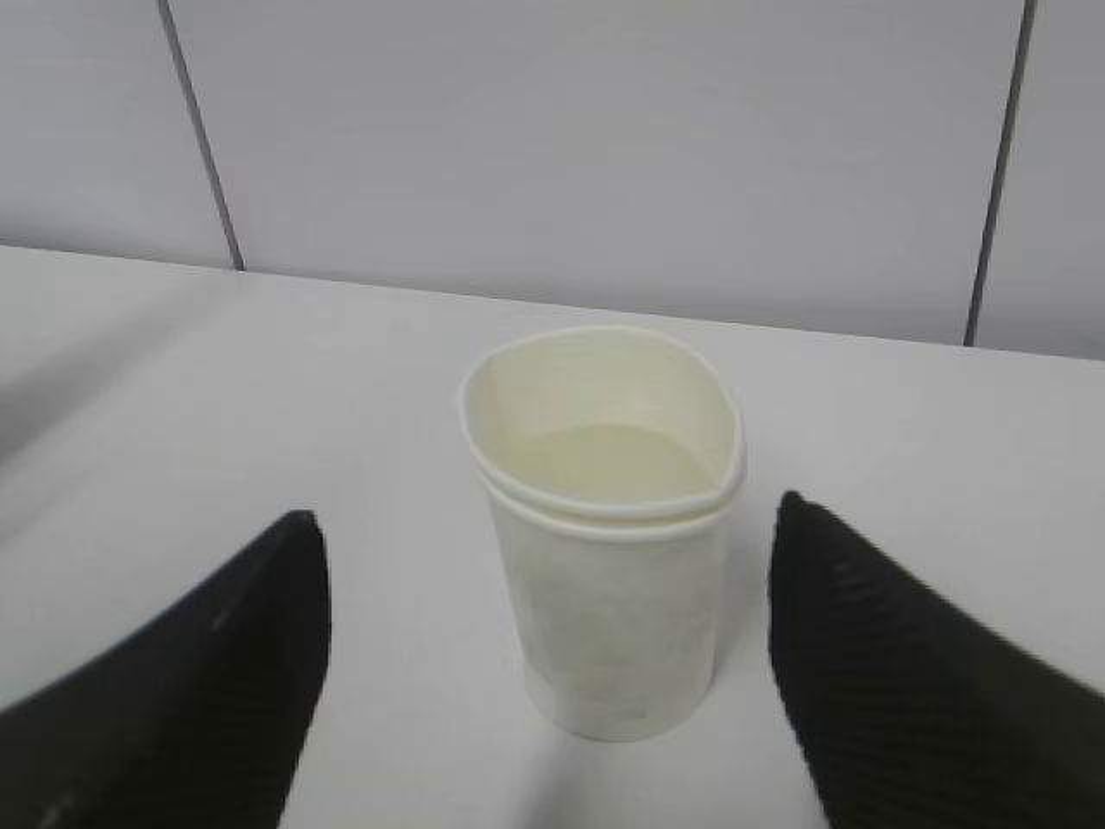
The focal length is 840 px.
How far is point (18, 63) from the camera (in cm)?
50.4
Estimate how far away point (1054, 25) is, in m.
0.307
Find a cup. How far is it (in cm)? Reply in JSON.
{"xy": [605, 432], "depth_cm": 24.3}
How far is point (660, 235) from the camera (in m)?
0.411
